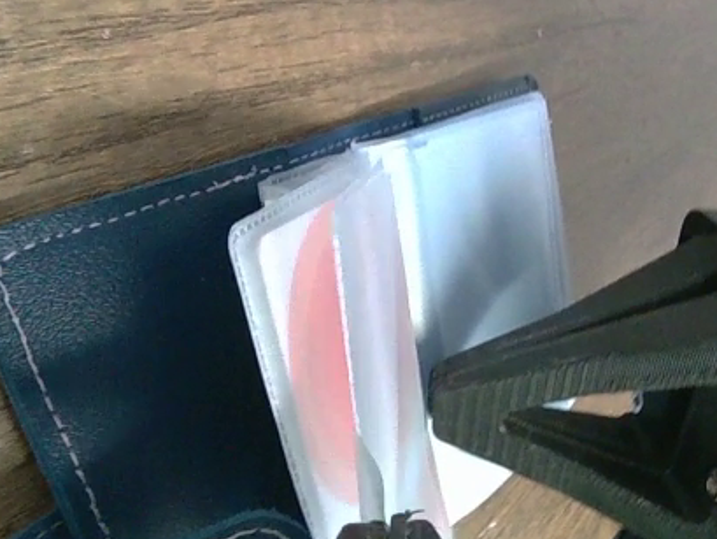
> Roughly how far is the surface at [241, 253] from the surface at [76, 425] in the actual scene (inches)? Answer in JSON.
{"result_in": 1.4}
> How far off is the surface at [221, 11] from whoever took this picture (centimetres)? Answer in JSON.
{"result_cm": 12.6}
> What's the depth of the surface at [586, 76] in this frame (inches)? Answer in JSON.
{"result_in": 9.5}
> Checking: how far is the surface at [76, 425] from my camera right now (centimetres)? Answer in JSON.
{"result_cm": 10.0}
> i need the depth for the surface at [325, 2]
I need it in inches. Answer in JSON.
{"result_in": 5.7}
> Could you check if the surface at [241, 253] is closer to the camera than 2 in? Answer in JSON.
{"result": false}
